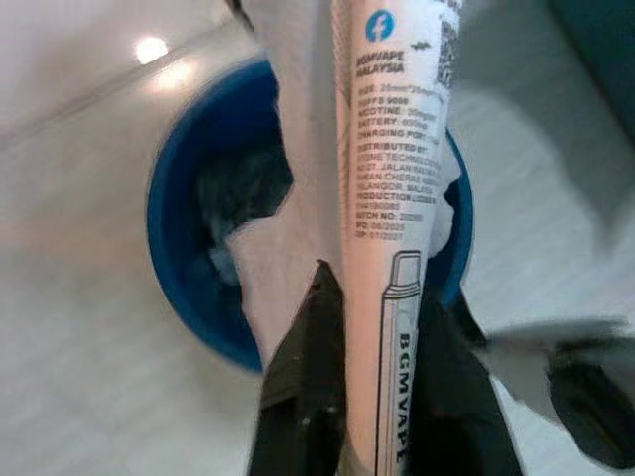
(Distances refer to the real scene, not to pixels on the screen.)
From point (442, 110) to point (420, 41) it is 1.1 cm.
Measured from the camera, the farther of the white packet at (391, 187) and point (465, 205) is point (465, 205).
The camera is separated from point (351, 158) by 6.5 cm.
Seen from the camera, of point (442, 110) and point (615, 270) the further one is point (615, 270).
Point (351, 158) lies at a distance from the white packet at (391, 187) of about 0.8 cm.
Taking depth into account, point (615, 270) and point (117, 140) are 81.6 cm apart.
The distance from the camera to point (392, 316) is 6.3 cm.
